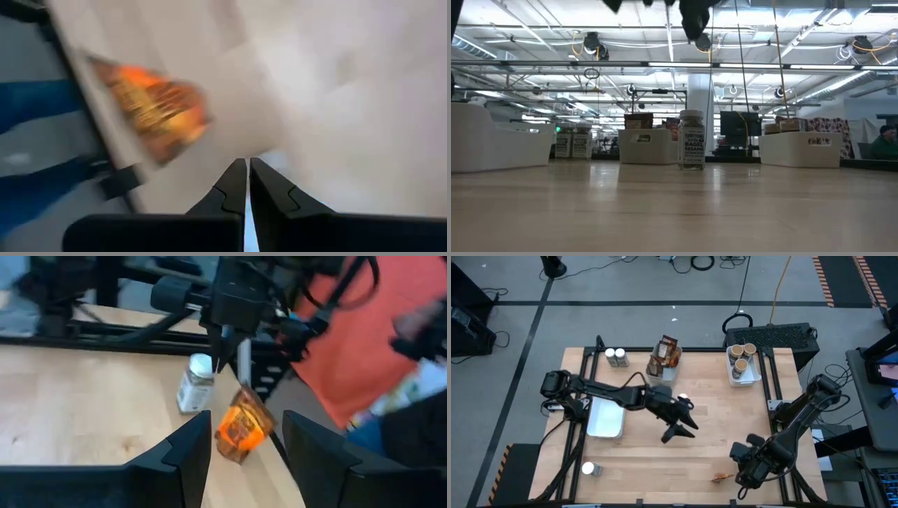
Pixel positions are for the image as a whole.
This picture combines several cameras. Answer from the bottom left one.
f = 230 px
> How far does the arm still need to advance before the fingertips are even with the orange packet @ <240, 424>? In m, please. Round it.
0.21 meters
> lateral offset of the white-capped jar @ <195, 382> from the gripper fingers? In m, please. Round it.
0.06 meters to the left
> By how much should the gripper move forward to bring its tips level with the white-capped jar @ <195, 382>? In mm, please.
240 millimeters
